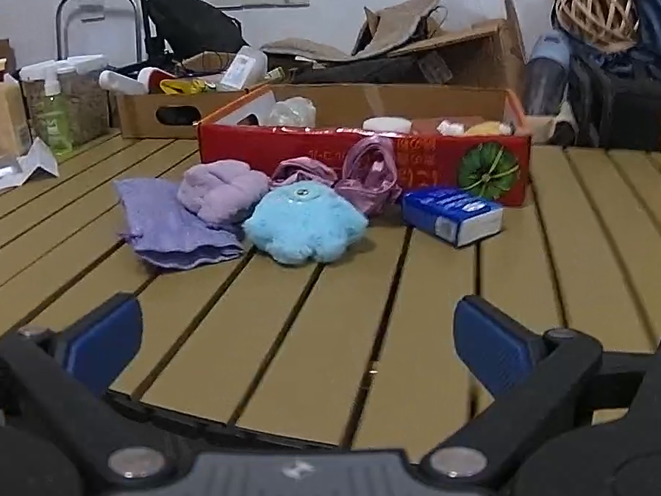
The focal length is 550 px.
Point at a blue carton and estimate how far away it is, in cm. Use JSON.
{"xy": [459, 218], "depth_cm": 40.9}
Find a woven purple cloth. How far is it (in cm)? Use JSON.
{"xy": [170, 238], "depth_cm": 40.6}
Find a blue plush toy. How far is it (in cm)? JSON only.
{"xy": [304, 221], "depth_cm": 41.0}
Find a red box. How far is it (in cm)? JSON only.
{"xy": [231, 135], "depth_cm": 53.1}
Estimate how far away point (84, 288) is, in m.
0.380
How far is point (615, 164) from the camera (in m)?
0.576
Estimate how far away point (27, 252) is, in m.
0.439
